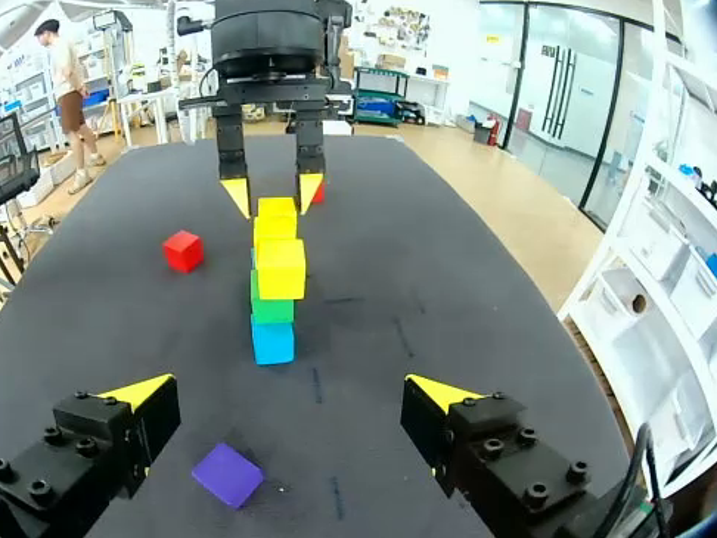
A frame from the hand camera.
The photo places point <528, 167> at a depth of 352 cm.
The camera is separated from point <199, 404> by 19 cm.
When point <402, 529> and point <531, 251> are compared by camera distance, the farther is point <531, 251>.
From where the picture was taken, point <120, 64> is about 246 cm away.
